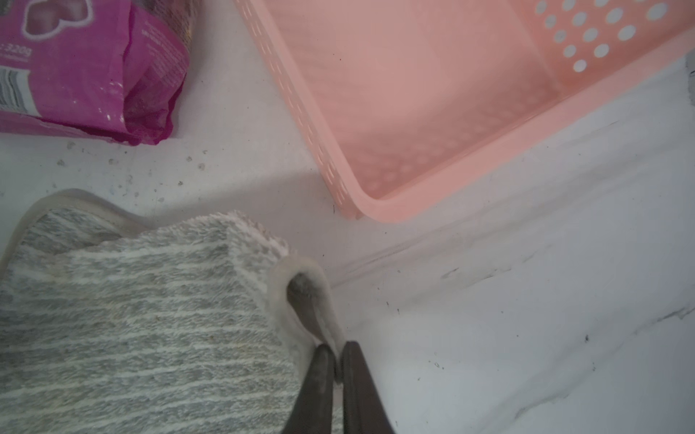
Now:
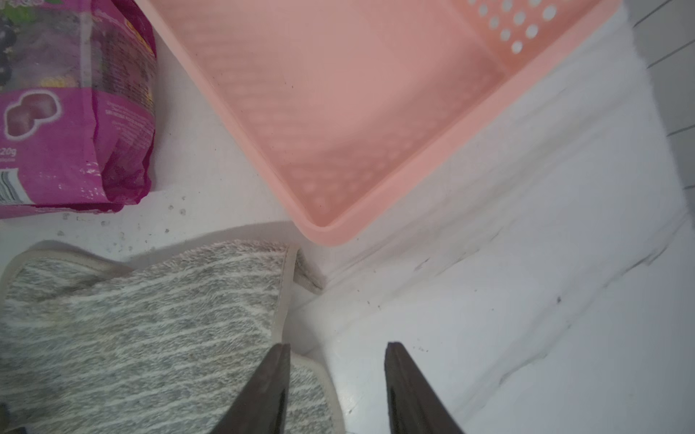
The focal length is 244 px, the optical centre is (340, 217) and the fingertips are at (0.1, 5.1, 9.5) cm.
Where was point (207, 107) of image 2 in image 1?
[246, 61]
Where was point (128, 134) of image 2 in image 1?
[161, 64]
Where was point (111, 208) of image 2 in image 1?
[127, 140]
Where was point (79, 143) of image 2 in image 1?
[106, 57]
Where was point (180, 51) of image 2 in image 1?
out of view
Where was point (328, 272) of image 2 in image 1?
[349, 262]
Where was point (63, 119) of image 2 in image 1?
[93, 27]
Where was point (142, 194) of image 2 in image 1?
[162, 137]
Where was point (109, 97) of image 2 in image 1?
[148, 17]
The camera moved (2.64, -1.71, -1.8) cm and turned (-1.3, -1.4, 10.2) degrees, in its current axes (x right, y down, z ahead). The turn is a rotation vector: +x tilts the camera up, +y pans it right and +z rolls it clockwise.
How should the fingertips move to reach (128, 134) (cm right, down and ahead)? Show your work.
In image 1: (161, 64)
Lens distortion: small, but non-square pixels can throw off triangulation
Estimated depth ≈ 17.1 cm
Right of the camera ≈ -14.9 cm
Down from the camera ≈ -5.4 cm
From the fingertips = (right, down, depth) - fingertips = (-14.9, -5.4, 17.1) - (0.1, 5.1, 9.5) = (-15.0, -10.5, 7.6) cm
Between the fingers? no
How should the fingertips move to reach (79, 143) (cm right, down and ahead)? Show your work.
In image 1: (106, 57)
Lens distortion: small, but non-square pixels can throw off triangulation
Estimated depth ≈ 15.3 cm
Right of the camera ≈ -16.5 cm
Down from the camera ≈ -4.3 cm
From the fingertips = (right, down, depth) - fingertips = (-16.5, -4.3, 15.3) - (0.1, 5.1, 9.5) = (-16.6, -9.4, 5.8) cm
Between the fingers? no
